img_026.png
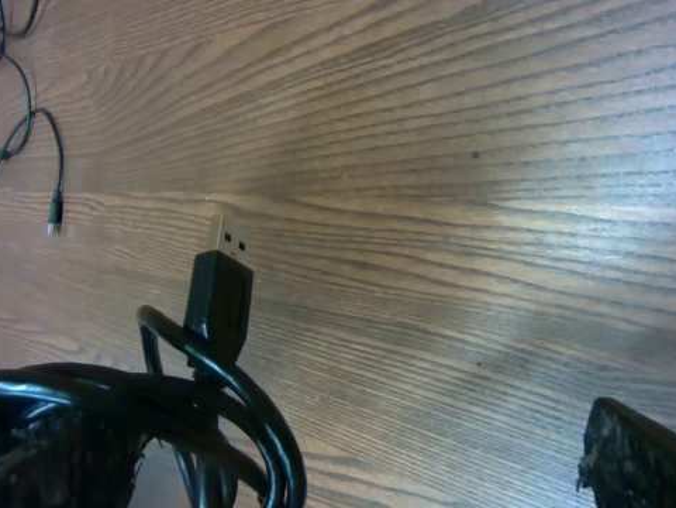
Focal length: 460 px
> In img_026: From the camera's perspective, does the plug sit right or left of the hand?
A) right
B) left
B) left
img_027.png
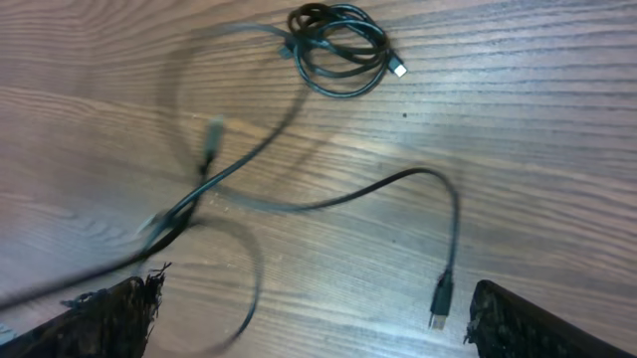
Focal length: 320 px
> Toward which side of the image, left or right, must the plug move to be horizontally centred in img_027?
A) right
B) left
B) left
